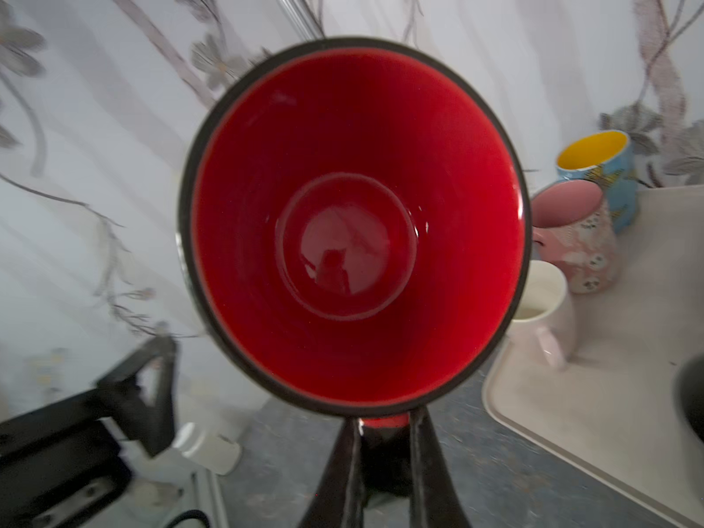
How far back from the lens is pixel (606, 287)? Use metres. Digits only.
0.342
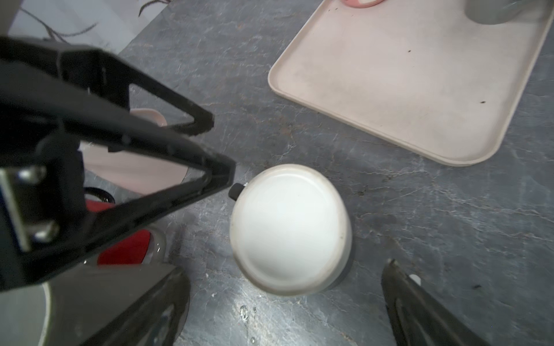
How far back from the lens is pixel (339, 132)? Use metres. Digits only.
0.238
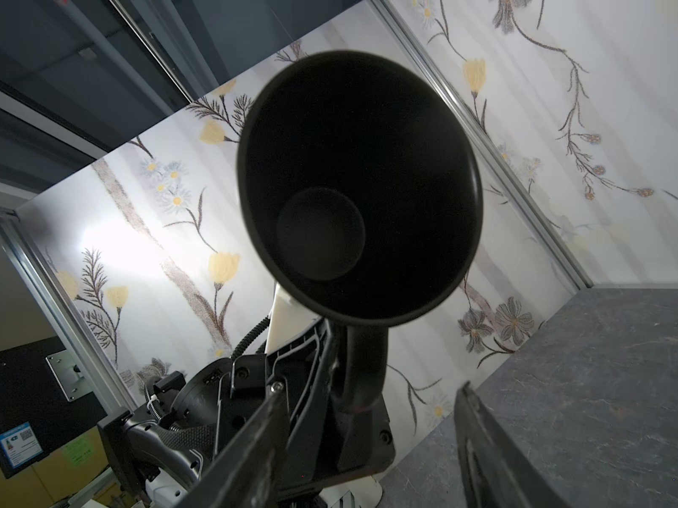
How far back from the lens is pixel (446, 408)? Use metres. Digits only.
0.686
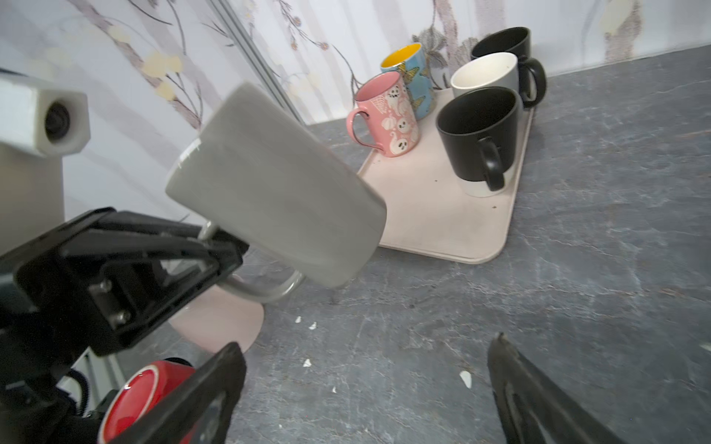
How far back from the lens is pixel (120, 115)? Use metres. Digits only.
0.558
